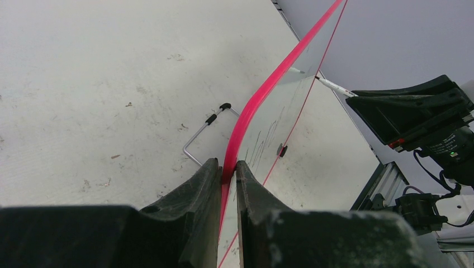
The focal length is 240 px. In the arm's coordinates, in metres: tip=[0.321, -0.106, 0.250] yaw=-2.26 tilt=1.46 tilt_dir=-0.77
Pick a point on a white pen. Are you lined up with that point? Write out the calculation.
White pen: pixel (338, 89)
Spot straight below the gripper: (133, 226)
Offset right in the image ≈ 0.202 m
Offset up in the image ≈ 0.186 m
Image right, in the arm's axes = (cos(yaw), sin(yaw)) = (cos(-2.26), sin(-2.26)) = (-0.636, -0.772)
Image up, in the arm's axes = (-sin(yaw), cos(yaw)) = (0.772, -0.636)
Move = offset right · image right + offset up · image up = 0.202 · (-0.636, -0.772) + 0.186 · (0.772, -0.636) = (0.015, -0.274) m
Goal = tip + move = (0.321, -0.106) + (0.015, -0.274) = (0.336, -0.380) m
Length of the move = √(0.015² + (-0.274)²) = 0.274 m
Lined up (within 0.02 m)? 0.274 ≥ 0.02, so no
